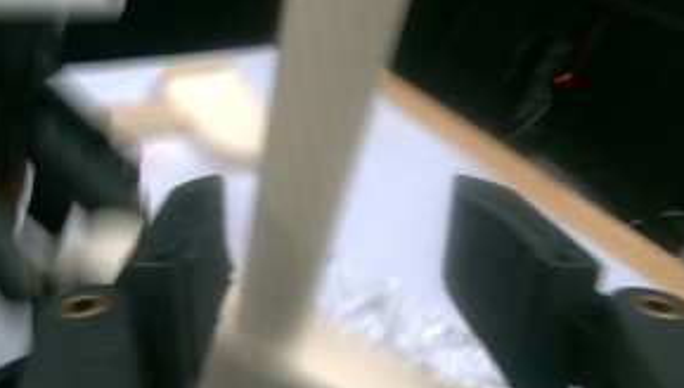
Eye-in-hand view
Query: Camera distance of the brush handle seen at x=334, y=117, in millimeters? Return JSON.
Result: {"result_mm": 82}
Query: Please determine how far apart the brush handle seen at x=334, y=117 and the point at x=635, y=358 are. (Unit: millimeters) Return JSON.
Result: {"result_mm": 51}
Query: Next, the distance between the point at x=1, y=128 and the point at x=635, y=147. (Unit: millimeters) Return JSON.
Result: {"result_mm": 1737}
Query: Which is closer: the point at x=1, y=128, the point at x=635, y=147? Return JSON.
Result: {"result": "point at x=1, y=128"}
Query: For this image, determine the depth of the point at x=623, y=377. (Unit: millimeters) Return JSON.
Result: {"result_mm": 64}
